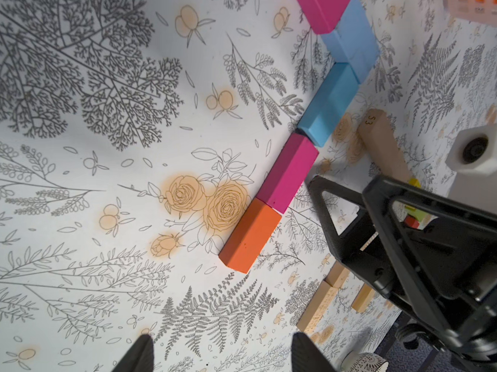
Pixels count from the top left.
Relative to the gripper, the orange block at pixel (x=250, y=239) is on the right.
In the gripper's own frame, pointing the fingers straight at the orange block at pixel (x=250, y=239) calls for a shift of 2.7 cm right and 3.2 cm down.
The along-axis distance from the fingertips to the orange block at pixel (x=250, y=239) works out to 11.3 cm.
